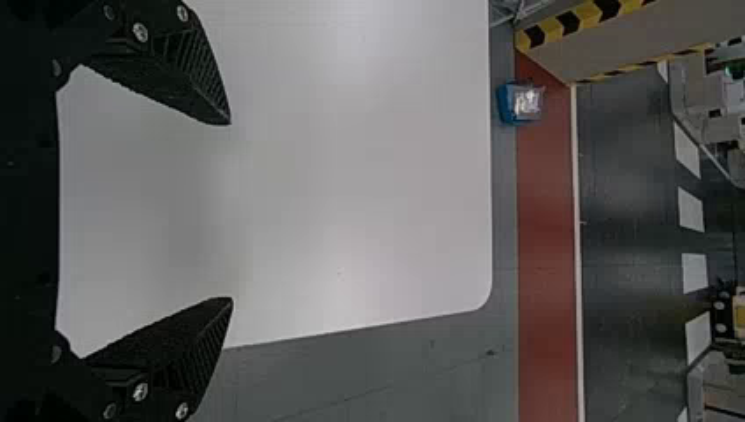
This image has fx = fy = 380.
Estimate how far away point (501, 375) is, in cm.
196.0
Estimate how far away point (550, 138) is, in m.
2.539
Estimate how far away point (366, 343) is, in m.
1.390
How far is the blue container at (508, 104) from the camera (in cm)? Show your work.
Actual size ~ 20.3 cm
Edge pixels: (520, 83), (520, 122)
Size in the image = 122 - 83 = 39 px
Depth = focal length * actual size / size in the image = 380 * 20.3 / 39 = 197.8 cm
